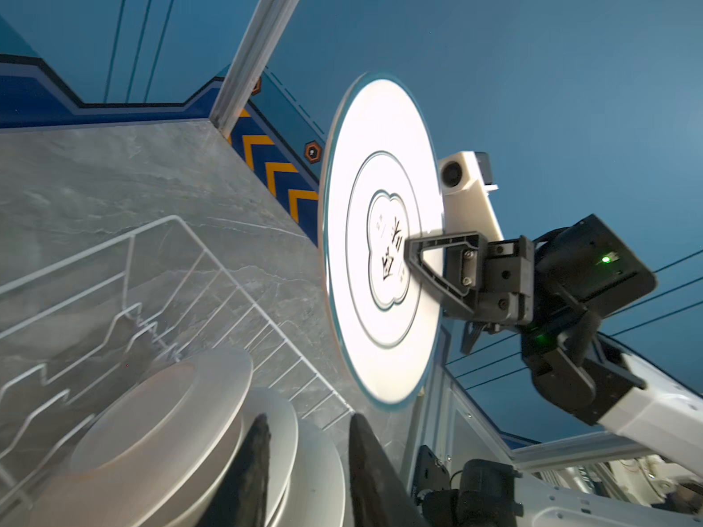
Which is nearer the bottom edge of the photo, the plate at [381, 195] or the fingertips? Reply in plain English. The fingertips are nearer the bottom of the photo than the plate at [381, 195].
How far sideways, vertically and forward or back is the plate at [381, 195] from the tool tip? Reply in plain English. 4.7 cm to the right, 3.9 cm up and 12.2 cm forward in the gripper frame.
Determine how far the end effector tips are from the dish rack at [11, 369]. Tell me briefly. Looks like 32.4 cm.
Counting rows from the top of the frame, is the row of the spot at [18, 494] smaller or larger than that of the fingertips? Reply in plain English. The row number is larger for the spot at [18, 494].
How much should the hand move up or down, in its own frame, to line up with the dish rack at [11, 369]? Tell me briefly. Shift 11.5 cm down.
